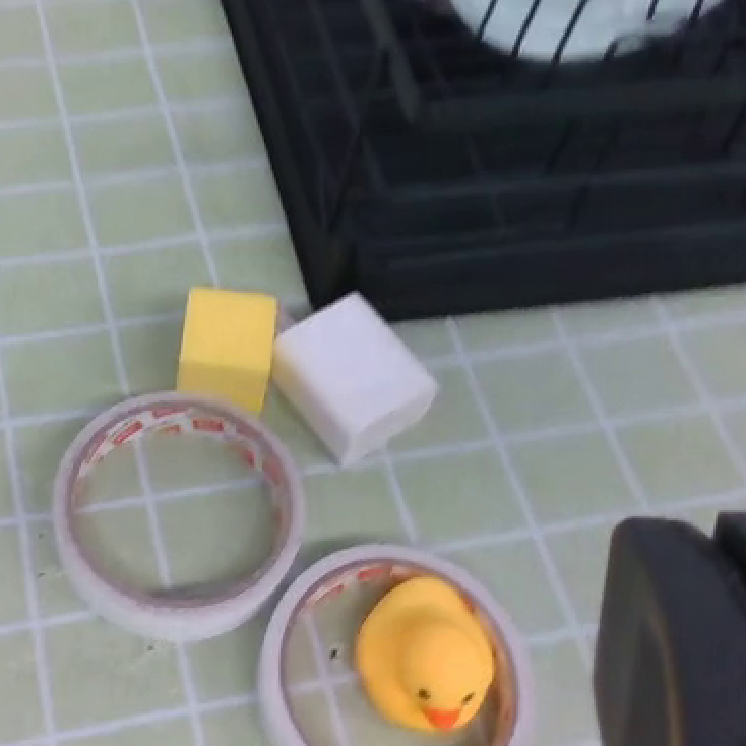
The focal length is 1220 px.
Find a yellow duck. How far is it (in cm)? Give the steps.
Pixel: (425, 659)
Edges: (373, 606), (478, 711)
Apparent size = sqrt((478 - 373)**2 + (711 - 606)**2) = 148 px
Physical size ~ 5.0 cm
Depth = focal length * physical size / apparent size = 1220 * 5.0 / 148 = 41.2 cm
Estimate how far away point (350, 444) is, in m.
0.48
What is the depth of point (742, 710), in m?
0.08
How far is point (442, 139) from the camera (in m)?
0.60
